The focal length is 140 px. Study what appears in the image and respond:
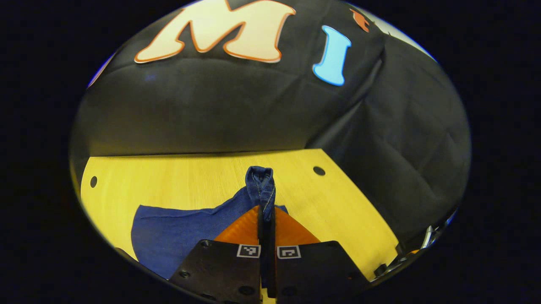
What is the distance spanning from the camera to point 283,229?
0.284ft

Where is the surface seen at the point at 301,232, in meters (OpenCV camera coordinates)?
(0.023, 0.065, 0.081)

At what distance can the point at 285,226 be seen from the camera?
0.09m

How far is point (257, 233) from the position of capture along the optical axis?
0.08 metres

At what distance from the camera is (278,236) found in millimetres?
78

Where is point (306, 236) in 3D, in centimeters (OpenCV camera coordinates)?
(2.6, 6.5, 7.6)

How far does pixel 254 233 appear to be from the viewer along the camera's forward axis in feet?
0.27

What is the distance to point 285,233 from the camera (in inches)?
3.18

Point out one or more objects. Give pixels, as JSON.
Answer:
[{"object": "jeans", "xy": [177, 232]}, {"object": "wooden table", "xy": [177, 177]}]

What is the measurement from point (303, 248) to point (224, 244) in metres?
0.04

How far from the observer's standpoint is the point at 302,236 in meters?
0.08

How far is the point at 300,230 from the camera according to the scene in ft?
0.28
